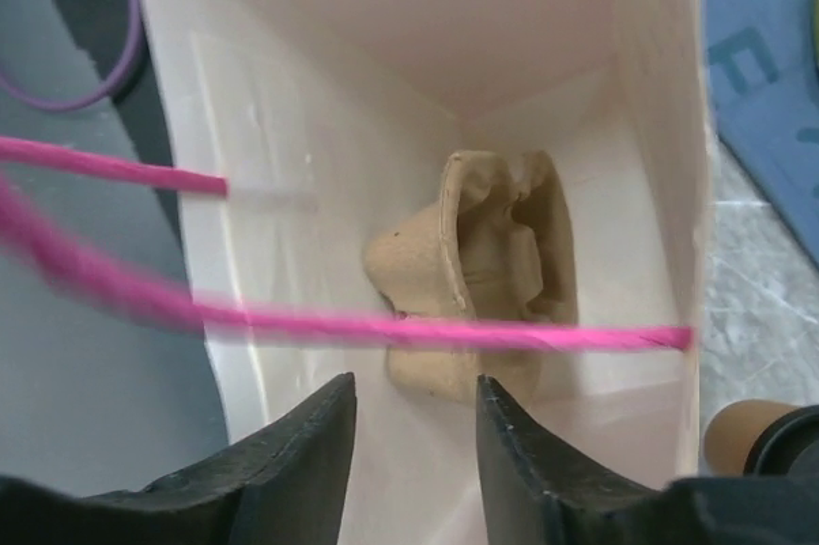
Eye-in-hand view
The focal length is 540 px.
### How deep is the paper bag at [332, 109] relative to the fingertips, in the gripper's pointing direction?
0.12 m from the fingertips.

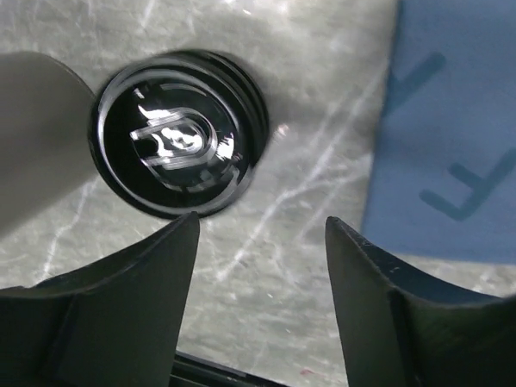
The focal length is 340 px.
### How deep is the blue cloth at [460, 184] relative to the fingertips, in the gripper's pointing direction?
0.05 m from the fingertips.

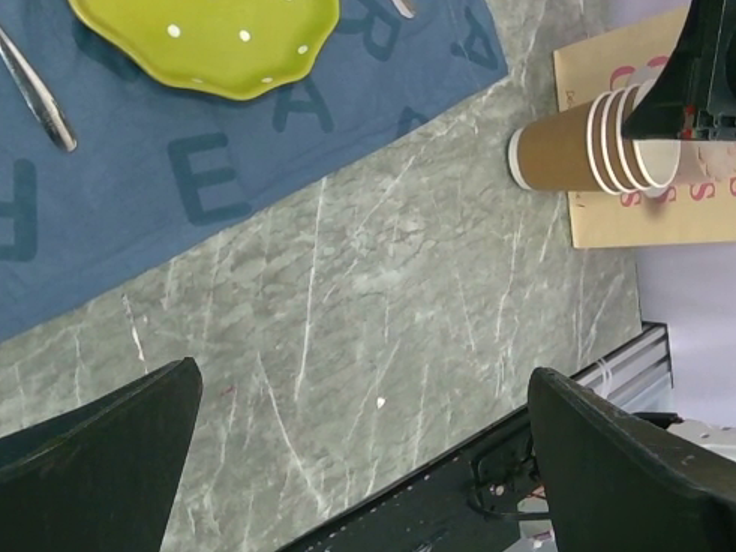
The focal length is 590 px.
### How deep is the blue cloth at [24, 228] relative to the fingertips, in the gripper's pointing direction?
0.15 m from the fingertips.

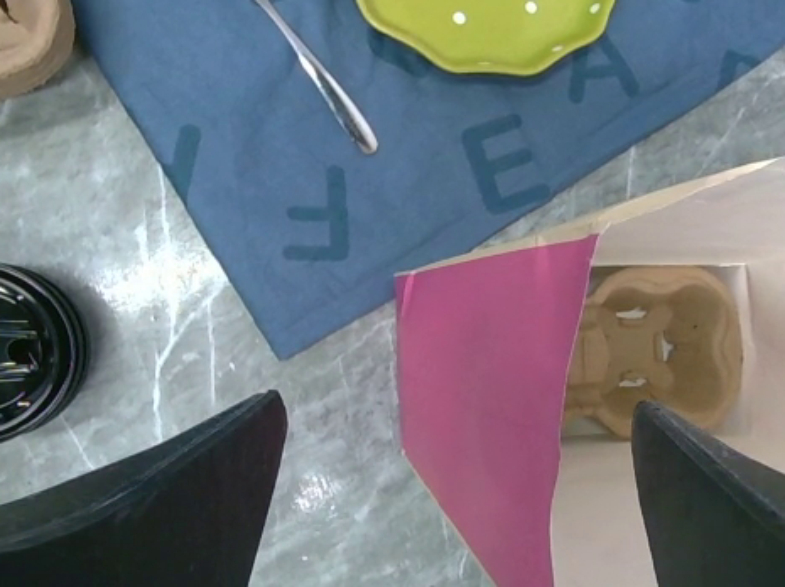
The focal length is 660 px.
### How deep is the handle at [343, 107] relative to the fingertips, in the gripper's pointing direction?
0.27 m from the fingertips.

